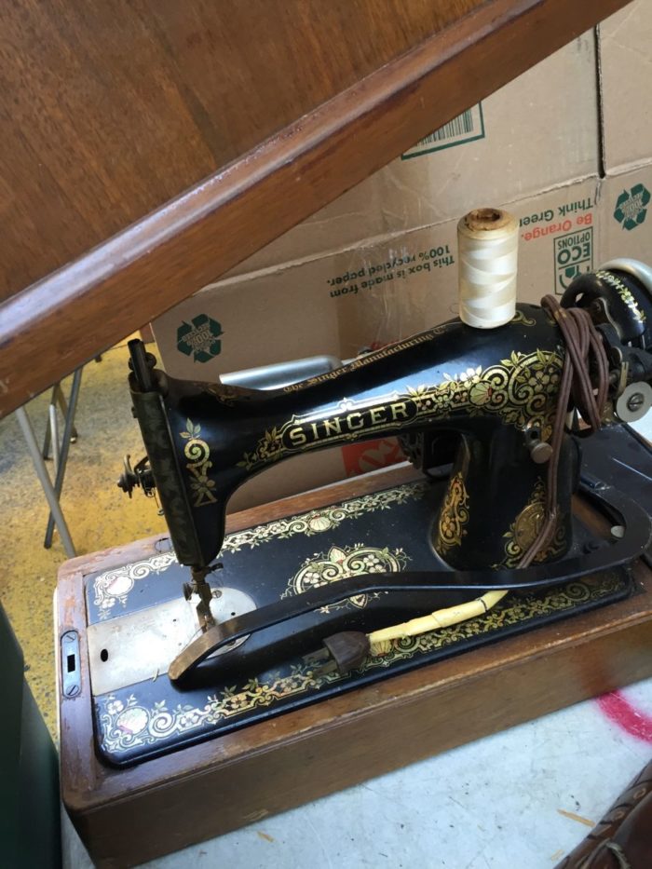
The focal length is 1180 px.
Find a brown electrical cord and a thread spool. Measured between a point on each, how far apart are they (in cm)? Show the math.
Brown electrical cord: pixel (579, 392), depth: about 72.3 cm
Thread spool: pixel (487, 267), depth: about 69.4 cm
Difference in the image plane: about 9.4 cm
Depth difference = 72.3 - 69.4 = 2.9 cm
Straight-line distance = sqrt(difference in the image plane^2 + depth difference^2) = sqrt(9.4^2 + 2.9^2) = 9.8 cm
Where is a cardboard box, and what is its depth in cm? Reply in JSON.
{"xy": [403, 248], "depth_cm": 91.9}
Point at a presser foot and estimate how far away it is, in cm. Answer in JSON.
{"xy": [202, 594], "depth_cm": 75.5}
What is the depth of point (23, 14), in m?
0.48
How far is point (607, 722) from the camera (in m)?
0.79
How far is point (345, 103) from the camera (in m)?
0.53
